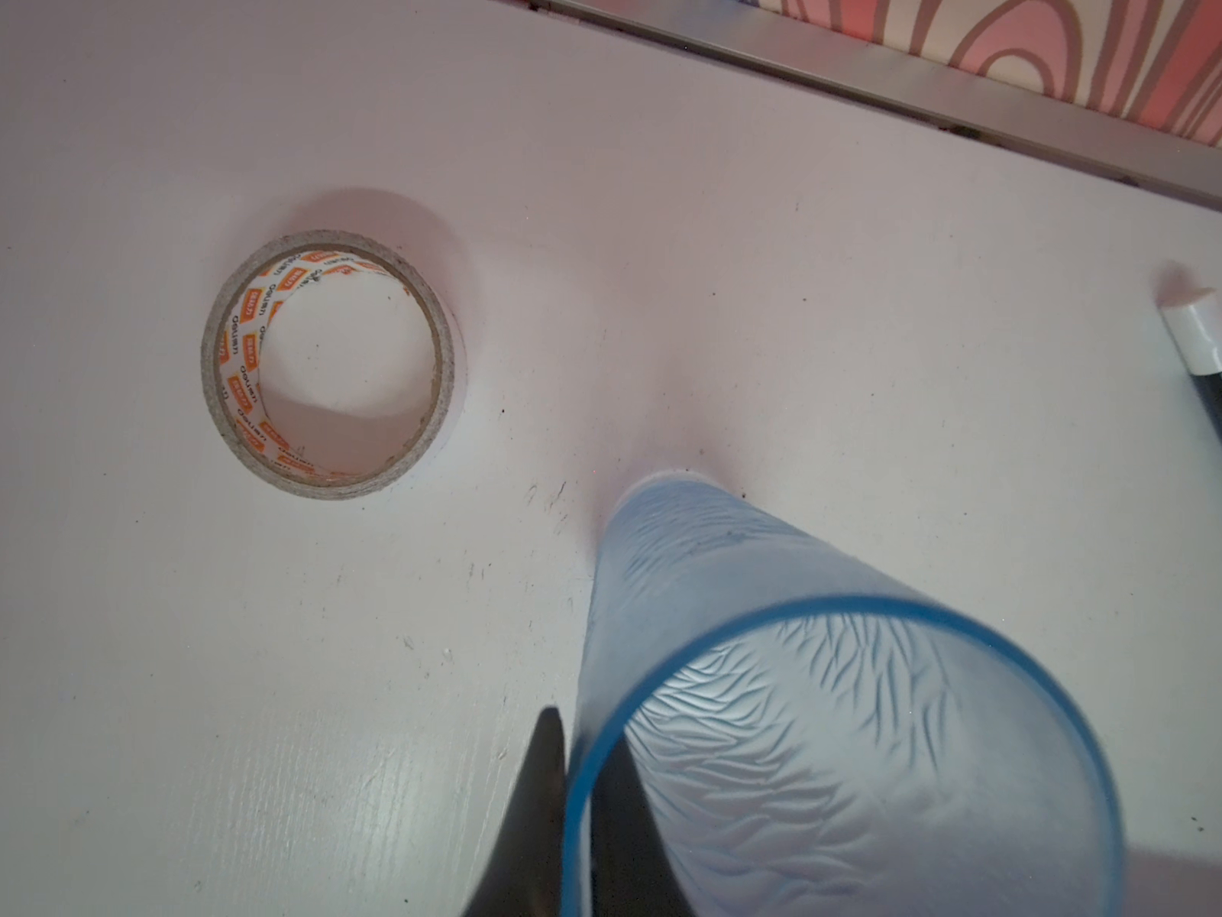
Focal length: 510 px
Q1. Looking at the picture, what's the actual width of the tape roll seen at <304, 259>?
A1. 8.9 cm.

